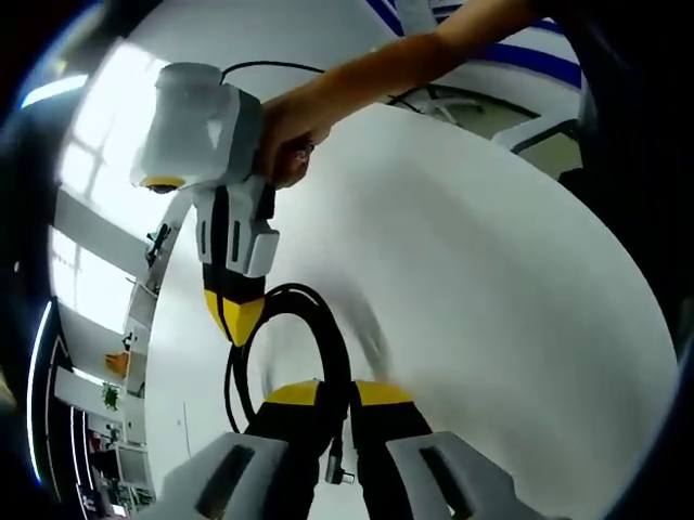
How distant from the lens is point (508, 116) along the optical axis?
946 mm

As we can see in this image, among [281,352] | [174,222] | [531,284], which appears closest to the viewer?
[531,284]

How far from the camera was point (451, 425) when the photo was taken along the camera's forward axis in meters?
0.099

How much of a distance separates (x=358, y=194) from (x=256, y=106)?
141mm

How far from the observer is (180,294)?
0.546m

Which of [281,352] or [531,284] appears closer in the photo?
[531,284]

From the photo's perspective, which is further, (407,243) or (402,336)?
(407,243)

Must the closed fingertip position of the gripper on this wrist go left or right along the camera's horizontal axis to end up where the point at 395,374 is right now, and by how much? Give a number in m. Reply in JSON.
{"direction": "right", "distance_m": 0.036}

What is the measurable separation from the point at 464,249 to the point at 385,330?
0.078 metres

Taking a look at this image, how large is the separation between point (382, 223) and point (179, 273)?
2.546 ft

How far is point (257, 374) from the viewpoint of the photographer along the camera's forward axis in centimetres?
21.1

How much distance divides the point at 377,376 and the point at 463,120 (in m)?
1.725

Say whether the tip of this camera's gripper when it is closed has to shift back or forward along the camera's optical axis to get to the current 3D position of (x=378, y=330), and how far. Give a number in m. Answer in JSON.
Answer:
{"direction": "forward", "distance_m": 0.031}

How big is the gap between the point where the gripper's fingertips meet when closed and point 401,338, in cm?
4.6

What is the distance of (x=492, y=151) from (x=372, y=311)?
0.586 ft

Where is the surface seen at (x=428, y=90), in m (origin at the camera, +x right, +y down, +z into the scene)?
(0.639, -1.370, 1.189)

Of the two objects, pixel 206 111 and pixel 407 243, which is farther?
pixel 407 243

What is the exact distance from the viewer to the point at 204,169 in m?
0.102

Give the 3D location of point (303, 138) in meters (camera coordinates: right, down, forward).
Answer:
(-0.031, -0.107, 0.154)

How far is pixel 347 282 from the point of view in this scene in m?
0.190

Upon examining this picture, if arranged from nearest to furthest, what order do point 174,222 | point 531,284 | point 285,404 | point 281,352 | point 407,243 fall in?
point 285,404 → point 531,284 → point 407,243 → point 281,352 → point 174,222

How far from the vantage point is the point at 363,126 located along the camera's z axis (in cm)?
29.8

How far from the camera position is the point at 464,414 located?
0.322 ft

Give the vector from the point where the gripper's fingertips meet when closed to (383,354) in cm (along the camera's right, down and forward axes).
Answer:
(3.0, 0.2, 2.1)

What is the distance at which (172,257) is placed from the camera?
982 millimetres

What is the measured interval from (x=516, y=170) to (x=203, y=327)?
474 mm

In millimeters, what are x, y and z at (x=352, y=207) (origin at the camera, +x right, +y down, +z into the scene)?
(11, -69, 226)
